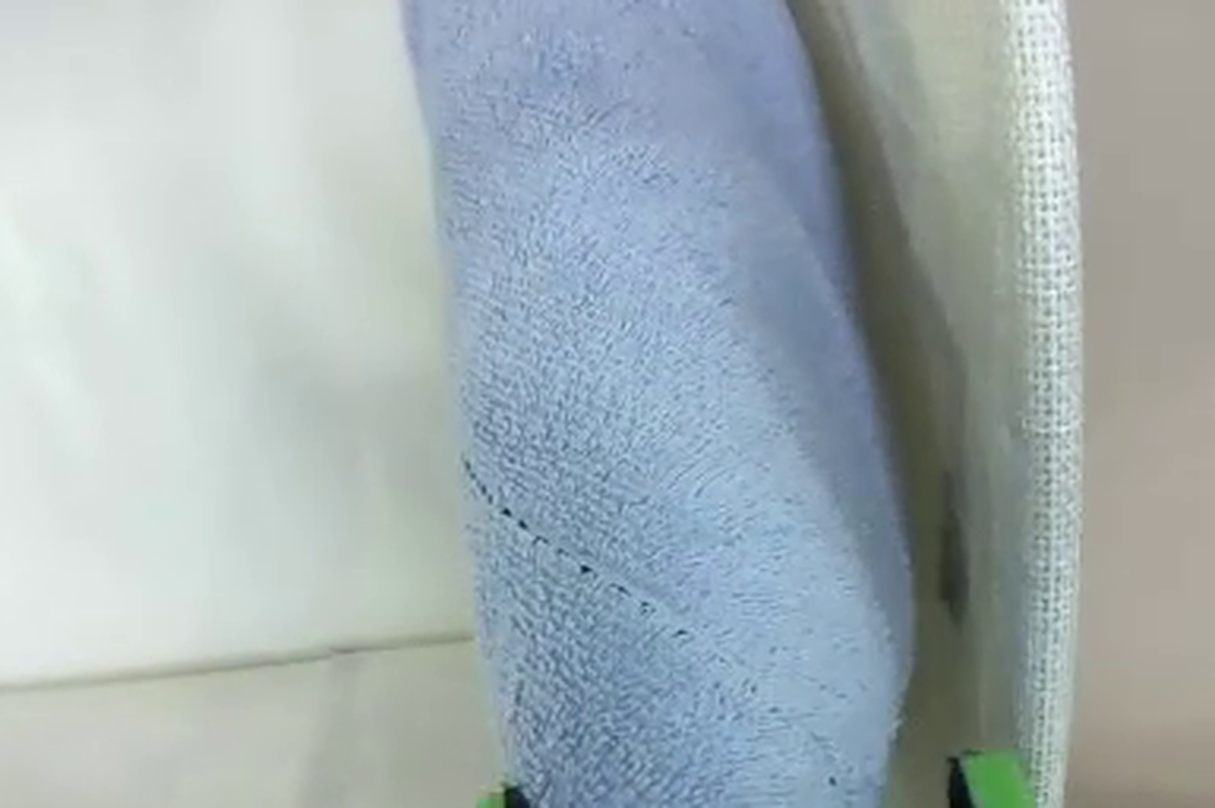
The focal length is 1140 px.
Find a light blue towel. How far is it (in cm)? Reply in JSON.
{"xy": [648, 433], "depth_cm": 15.0}
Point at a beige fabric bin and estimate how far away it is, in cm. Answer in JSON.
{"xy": [1011, 307], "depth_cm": 12.6}
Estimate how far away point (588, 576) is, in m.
0.144
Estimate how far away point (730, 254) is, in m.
0.164
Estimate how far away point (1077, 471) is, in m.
0.130
